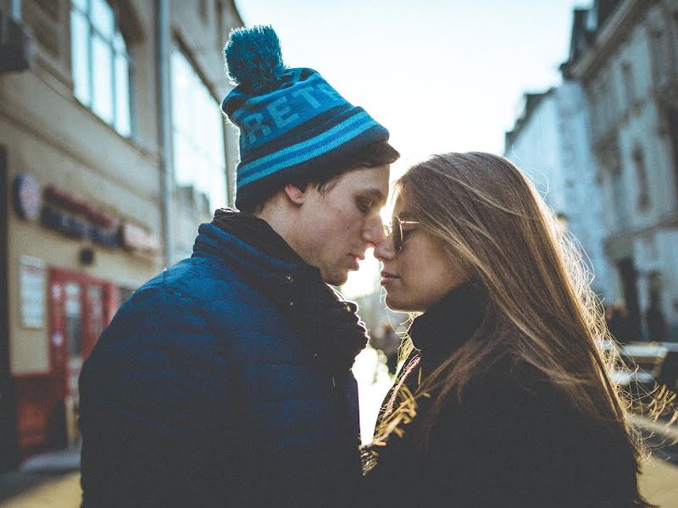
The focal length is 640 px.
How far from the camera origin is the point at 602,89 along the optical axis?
2940cm

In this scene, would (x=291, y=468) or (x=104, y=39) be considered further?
(x=104, y=39)

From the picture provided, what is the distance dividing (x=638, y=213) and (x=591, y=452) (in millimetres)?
26838

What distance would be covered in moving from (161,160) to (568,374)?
13.8 m

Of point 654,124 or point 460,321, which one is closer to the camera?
point 460,321

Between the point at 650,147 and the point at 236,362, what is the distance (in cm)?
2596

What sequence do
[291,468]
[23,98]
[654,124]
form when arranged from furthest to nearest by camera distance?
[654,124]
[23,98]
[291,468]

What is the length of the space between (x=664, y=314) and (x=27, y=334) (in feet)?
73.4

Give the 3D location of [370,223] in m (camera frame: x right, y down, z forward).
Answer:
(0.10, -0.10, 2.03)

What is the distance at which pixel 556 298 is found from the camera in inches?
79.3

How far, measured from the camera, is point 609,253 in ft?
98.0

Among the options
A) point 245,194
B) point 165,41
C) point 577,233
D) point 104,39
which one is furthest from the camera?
point 577,233

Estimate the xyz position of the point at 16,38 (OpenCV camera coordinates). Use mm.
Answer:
(-3977, -2661, 7933)

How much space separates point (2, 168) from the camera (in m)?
8.32

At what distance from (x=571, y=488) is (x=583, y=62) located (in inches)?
1282

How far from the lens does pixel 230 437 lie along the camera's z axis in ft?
4.56

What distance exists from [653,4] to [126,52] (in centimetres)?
1892

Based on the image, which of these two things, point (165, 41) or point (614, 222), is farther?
point (614, 222)

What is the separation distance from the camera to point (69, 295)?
32.8 ft

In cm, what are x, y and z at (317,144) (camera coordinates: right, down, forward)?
(-6, -31, 181)

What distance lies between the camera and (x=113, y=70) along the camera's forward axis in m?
12.8

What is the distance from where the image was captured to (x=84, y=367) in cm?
140

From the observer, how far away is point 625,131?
1051 inches
